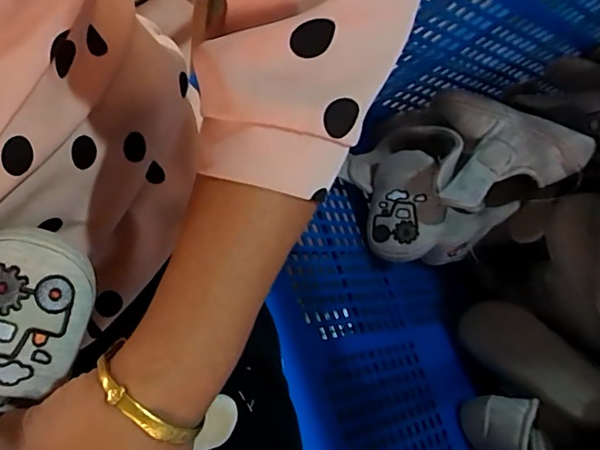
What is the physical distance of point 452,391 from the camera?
1.772ft

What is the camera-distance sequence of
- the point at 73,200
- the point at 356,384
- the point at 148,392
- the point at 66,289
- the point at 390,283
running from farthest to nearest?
1. the point at 390,283
2. the point at 356,384
3. the point at 73,200
4. the point at 66,289
5. the point at 148,392

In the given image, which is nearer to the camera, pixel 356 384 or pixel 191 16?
pixel 356 384

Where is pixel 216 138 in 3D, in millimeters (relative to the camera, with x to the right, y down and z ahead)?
(-36, -36, 203)

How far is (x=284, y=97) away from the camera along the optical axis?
196 mm

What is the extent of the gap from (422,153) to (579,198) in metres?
0.144

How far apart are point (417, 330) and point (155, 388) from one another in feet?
1.345

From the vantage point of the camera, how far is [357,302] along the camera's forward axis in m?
0.495

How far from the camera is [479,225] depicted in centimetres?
58.5

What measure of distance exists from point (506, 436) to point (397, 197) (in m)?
0.248

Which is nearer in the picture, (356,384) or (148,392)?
(148,392)

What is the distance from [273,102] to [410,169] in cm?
35.7

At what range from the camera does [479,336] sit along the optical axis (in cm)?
58.3

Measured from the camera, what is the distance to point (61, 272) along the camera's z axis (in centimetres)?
21.0

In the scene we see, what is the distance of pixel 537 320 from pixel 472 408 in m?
0.114

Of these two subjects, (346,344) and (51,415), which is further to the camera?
(346,344)

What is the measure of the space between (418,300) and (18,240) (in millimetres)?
453

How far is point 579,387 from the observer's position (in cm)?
52.1

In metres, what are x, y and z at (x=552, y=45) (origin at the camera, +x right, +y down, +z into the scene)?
(0.237, -0.174, 0.559)

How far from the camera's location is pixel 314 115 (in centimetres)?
19.7

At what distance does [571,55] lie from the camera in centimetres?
58.2

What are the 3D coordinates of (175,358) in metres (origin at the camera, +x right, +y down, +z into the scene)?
(-0.046, 0.049, 0.173)

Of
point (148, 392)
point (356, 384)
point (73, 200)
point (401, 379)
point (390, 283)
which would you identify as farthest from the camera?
point (390, 283)
